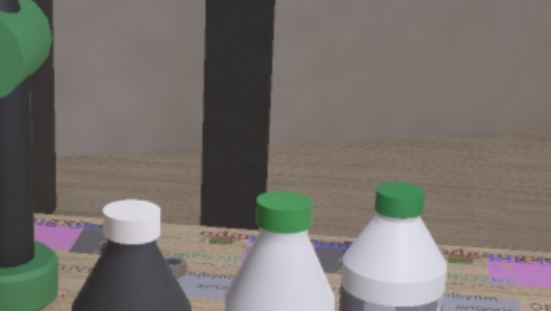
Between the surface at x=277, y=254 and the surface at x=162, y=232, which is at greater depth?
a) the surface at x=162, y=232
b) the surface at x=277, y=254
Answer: a
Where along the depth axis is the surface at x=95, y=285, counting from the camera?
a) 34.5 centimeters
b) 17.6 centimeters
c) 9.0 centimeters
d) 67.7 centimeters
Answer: d
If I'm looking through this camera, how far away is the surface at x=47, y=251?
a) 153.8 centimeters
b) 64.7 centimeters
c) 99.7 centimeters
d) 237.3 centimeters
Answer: c
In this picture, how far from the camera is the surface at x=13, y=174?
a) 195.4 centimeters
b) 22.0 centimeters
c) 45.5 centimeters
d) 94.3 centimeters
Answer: d
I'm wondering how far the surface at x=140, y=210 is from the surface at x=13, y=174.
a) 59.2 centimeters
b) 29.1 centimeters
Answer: b
